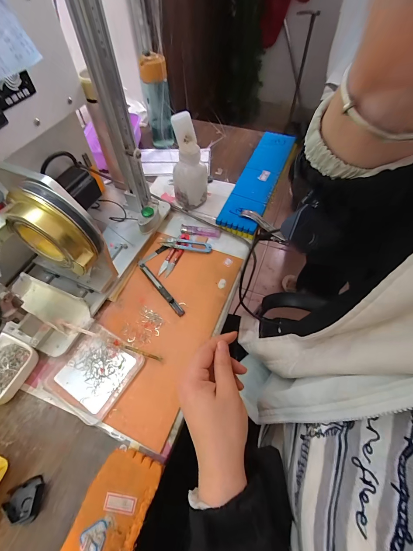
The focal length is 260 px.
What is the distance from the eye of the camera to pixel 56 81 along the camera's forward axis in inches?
14.26

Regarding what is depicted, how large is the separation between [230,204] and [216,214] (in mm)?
41

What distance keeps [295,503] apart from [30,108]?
559mm

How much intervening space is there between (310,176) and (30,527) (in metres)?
0.459

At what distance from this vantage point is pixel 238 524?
214mm

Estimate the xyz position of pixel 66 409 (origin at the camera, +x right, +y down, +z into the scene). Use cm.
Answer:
(-18.8, 18.0, 34.0)

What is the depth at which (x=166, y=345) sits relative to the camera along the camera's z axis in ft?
1.260

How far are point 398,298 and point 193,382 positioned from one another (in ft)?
0.628

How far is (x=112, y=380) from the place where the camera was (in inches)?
14.12

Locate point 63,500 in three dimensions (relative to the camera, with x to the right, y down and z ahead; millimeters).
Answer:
(-166, 261, 294)

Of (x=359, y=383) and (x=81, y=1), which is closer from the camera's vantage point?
(x=359, y=383)

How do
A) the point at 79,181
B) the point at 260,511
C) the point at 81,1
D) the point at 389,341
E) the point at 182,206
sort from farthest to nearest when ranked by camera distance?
the point at 182,206
the point at 79,181
the point at 81,1
the point at 260,511
the point at 389,341

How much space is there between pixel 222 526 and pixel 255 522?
3.0 cm

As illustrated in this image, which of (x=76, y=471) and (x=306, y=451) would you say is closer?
(x=306, y=451)

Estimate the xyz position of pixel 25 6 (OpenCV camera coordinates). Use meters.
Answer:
(-0.216, -0.319, 0.296)

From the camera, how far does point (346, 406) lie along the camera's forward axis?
8.53 inches

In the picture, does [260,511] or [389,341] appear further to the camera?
[260,511]

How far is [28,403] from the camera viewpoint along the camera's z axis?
347 millimetres

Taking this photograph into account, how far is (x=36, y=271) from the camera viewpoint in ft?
1.422

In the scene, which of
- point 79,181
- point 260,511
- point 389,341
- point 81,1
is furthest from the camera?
point 79,181

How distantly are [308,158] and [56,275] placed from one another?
41.9 centimetres

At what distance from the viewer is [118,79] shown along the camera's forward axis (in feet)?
1.167

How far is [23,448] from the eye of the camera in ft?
1.046
